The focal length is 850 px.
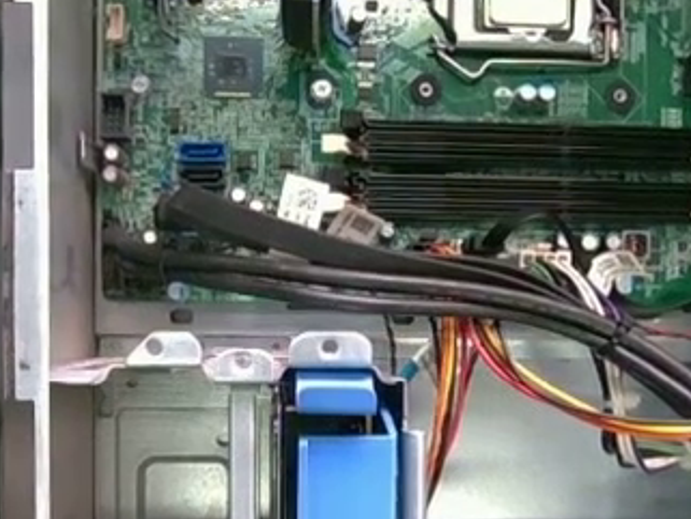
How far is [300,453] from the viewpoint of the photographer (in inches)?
6.85

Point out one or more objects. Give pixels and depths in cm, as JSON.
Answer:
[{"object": "metal drive cage", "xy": [194, 479], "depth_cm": 32.1}, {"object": "disk", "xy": [343, 487], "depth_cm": 17.4}]

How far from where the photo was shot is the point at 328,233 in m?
0.251

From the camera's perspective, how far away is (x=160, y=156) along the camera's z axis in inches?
12.51

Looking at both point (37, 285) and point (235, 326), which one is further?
point (235, 326)

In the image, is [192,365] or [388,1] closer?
[192,365]

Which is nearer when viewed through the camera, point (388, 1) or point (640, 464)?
point (640, 464)

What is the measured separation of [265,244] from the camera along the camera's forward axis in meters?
0.250

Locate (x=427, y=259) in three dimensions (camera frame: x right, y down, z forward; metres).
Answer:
(0.024, 0.000, 0.254)

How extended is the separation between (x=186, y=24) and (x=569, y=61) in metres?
0.143

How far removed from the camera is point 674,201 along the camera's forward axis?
0.325 meters

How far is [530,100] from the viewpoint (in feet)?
1.073

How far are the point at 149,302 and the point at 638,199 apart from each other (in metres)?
0.187

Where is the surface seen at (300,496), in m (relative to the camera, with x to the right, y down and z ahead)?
(-0.009, 0.049, 0.173)

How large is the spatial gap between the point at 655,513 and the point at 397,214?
16.2cm

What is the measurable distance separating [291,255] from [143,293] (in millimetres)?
87

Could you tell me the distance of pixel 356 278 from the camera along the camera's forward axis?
246mm

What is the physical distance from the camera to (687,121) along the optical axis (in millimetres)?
334
